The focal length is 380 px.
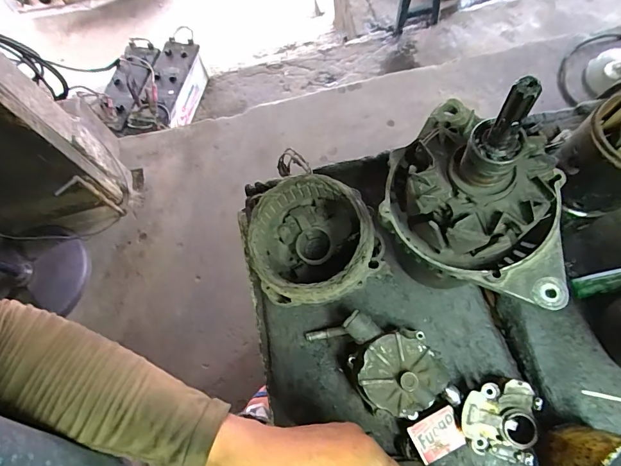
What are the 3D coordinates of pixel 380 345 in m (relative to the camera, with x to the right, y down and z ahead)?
(0.072, 0.116, 0.395)

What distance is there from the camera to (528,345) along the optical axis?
0.427m

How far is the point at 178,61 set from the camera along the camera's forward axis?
1.882 meters

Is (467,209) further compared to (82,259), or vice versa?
(82,259)

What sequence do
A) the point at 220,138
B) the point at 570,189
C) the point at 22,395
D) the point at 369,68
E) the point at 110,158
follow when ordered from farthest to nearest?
the point at 369,68
the point at 220,138
the point at 110,158
the point at 570,189
the point at 22,395

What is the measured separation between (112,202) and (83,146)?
25.2cm

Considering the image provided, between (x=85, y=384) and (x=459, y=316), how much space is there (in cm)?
38.1

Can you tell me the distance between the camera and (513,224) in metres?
0.273

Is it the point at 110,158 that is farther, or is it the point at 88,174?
the point at 110,158

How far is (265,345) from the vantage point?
482 mm

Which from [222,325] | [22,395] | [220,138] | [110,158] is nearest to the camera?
[22,395]

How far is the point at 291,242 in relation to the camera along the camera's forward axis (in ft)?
1.539

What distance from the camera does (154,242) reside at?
4.908 feet

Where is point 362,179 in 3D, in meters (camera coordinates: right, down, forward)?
(0.071, -0.073, 0.522)

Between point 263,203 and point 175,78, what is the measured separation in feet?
5.624

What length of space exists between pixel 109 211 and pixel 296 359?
1349 mm

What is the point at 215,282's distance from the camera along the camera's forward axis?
4.620 feet

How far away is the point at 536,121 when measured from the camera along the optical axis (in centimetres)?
50.4

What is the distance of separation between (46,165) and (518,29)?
7.824 ft

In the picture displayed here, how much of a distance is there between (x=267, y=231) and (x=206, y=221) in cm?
113.8

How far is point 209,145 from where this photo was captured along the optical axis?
1671 mm

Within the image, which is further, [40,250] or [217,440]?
[40,250]

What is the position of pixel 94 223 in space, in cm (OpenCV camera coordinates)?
(-88.9, -4.1, 156.7)
